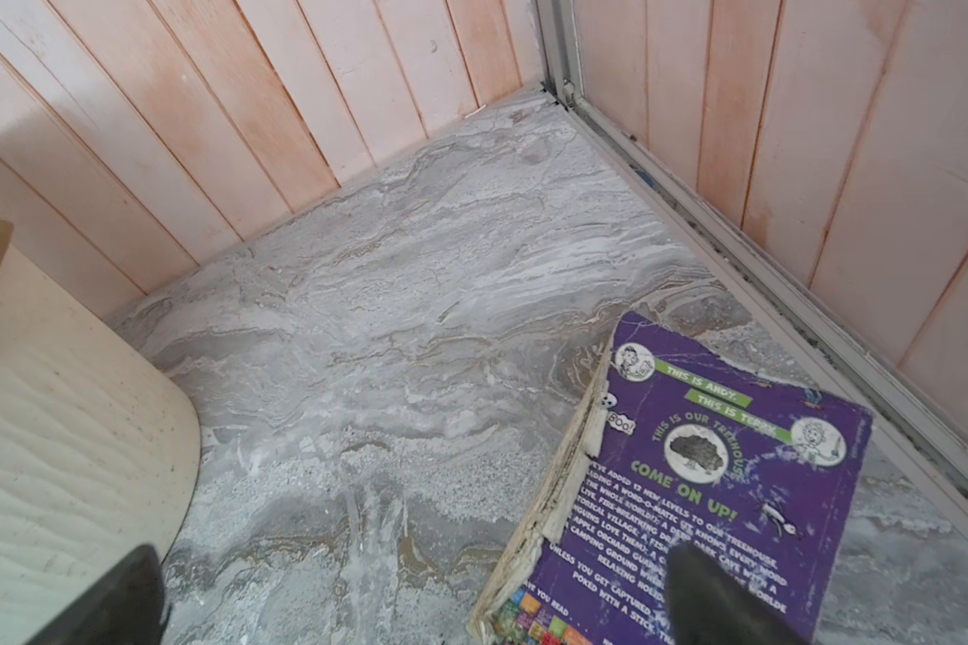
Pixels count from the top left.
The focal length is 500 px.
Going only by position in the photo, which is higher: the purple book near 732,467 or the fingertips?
the purple book near 732,467
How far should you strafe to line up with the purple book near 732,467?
16.6 centimeters right
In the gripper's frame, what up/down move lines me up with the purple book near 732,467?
10.6 centimeters down
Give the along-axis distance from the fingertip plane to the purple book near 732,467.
12.6 centimeters
